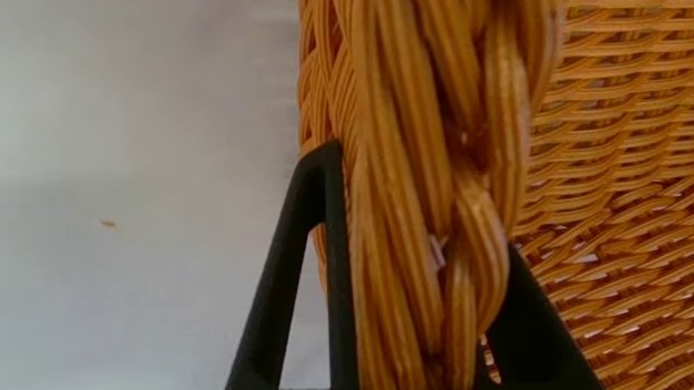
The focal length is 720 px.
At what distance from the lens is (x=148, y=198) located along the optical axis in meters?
0.147

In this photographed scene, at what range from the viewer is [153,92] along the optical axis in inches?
5.45

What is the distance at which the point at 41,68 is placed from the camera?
0.127 m

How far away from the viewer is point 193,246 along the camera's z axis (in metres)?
0.157

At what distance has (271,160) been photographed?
0.515 feet

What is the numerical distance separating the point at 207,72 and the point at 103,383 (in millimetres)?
76

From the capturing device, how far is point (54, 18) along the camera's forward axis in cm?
12.4

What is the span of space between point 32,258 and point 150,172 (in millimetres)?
29

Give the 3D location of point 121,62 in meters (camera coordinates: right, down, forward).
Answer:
(-0.042, -0.025, 0.133)

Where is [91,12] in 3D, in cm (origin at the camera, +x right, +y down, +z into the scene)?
(-4.6, -3.3, 12.7)

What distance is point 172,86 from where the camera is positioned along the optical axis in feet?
0.458

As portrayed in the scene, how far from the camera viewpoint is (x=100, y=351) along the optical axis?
0.158m

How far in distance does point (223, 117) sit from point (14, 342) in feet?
0.211

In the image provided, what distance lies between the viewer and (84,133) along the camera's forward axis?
5.35 inches

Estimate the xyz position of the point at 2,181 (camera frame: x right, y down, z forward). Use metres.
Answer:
(-0.065, -0.003, 0.133)

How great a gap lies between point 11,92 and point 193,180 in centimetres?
4.0
